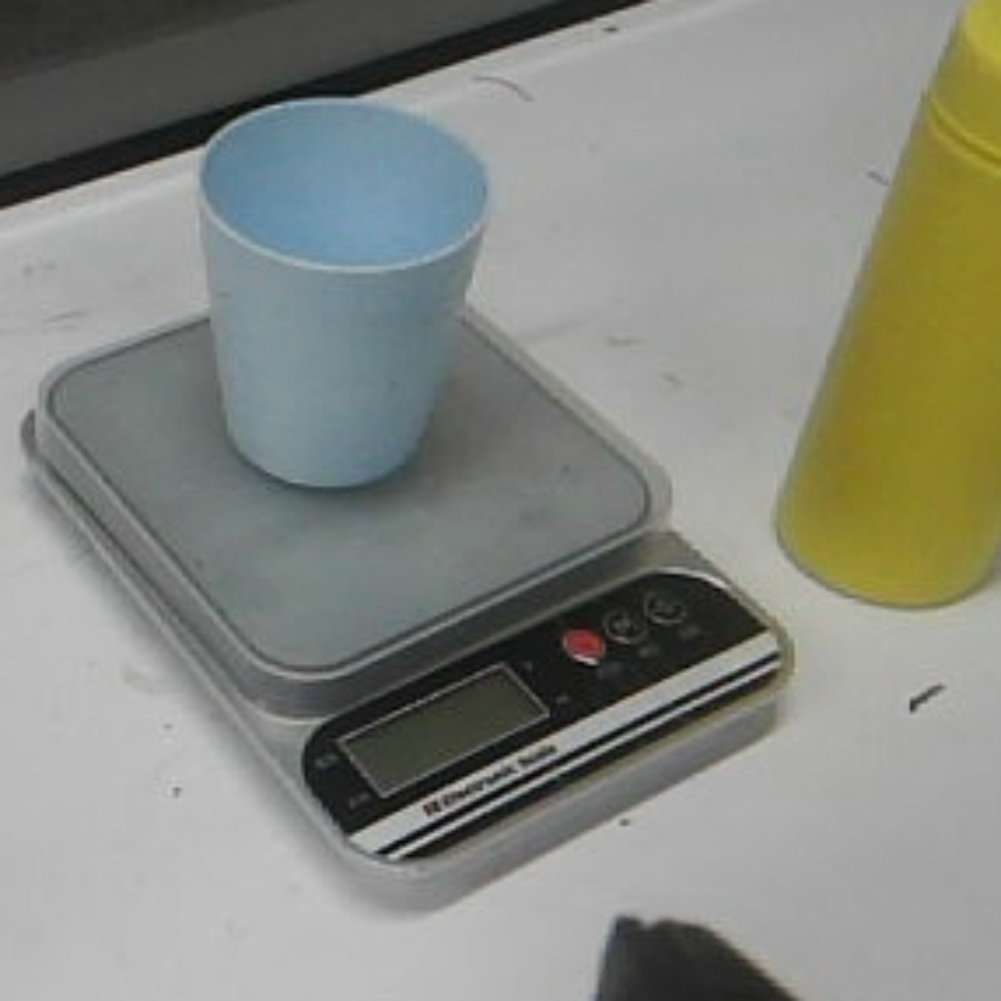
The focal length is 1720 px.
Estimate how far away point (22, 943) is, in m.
0.42
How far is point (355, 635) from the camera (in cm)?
44.3
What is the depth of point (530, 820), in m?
0.43
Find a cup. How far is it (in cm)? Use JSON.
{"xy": [341, 201], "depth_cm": 46.4}
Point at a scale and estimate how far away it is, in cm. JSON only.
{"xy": [470, 649], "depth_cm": 45.9}
